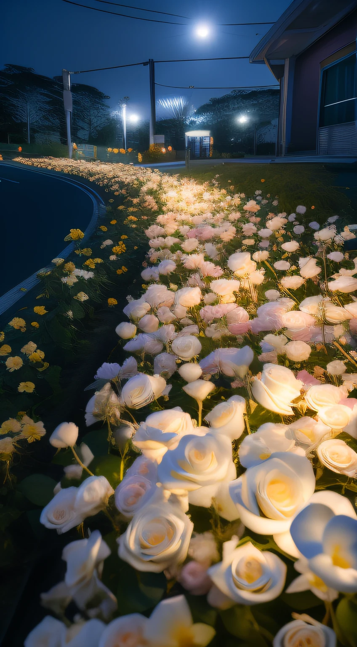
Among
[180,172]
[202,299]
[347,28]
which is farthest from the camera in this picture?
[180,172]

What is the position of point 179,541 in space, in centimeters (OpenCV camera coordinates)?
(0, 30, 48)

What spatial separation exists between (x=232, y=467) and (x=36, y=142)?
4.38 meters

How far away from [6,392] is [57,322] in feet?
1.70

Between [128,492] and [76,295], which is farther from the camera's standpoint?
[76,295]

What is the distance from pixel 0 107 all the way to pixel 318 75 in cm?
572

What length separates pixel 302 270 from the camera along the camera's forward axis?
50.1 inches

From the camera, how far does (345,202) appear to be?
3.44m

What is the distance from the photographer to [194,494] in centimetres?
54

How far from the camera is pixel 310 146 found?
716 centimetres

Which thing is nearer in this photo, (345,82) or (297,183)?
(297,183)

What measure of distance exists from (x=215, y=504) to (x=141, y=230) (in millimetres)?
2706

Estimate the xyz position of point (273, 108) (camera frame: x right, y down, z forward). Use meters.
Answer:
(2.99, -6.78, 11.02)

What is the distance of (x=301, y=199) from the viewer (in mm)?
3434

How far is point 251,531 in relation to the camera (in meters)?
0.63

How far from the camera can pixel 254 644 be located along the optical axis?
50 cm

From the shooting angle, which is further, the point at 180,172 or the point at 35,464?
the point at 180,172

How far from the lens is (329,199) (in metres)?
3.47

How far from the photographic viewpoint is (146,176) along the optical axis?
15.7ft

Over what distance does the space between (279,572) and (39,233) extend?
2369mm

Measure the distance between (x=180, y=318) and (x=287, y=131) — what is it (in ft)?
25.2

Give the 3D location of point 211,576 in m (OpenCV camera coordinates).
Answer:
(0.05, 0.36, 0.50)

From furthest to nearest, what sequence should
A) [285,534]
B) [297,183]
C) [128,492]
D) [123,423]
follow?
[297,183] > [123,423] > [128,492] > [285,534]
